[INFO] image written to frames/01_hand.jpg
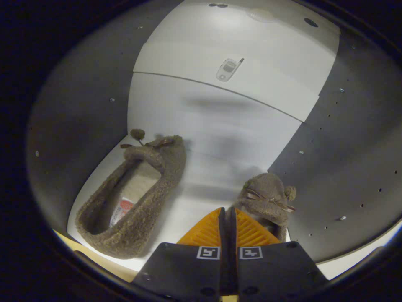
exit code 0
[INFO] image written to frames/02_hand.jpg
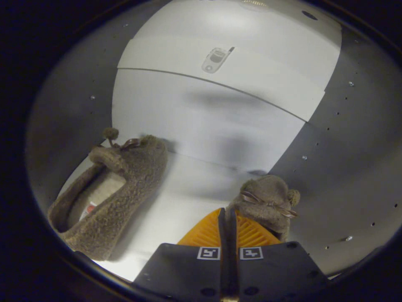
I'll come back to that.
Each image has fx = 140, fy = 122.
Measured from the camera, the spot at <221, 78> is 167 mm away.
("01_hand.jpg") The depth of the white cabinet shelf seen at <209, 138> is 267 mm.
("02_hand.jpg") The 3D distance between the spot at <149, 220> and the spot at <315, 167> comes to 226 mm.
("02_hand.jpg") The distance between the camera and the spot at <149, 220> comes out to 139 mm.
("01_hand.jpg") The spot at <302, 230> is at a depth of 132 mm.
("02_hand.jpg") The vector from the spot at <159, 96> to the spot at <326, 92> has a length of 269 mm.
